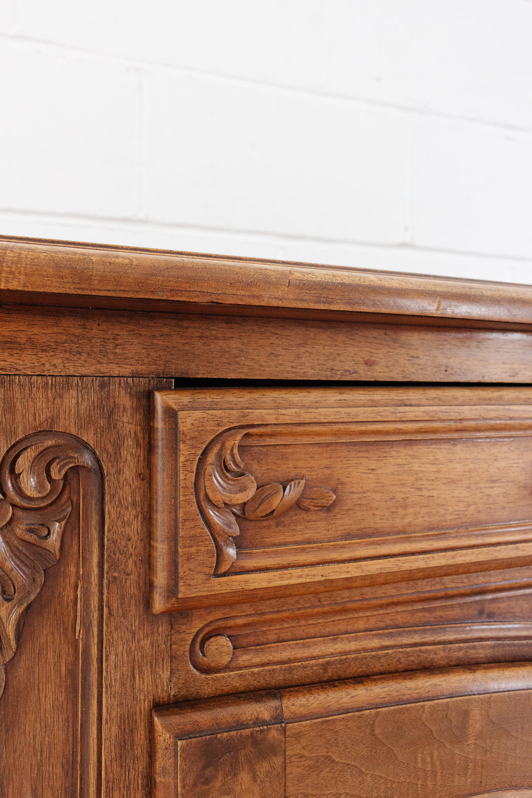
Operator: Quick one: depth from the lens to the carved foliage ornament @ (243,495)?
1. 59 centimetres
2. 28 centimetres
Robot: 1. 59 centimetres
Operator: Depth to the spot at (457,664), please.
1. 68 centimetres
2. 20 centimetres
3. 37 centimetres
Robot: 1. 68 centimetres
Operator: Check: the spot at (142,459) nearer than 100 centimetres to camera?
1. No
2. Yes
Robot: 2. Yes
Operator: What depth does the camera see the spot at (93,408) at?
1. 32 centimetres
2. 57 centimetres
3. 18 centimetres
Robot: 2. 57 centimetres
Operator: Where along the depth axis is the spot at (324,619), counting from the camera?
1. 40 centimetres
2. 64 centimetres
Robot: 2. 64 centimetres
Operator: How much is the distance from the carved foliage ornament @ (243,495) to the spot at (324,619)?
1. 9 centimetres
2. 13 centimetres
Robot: 2. 13 centimetres
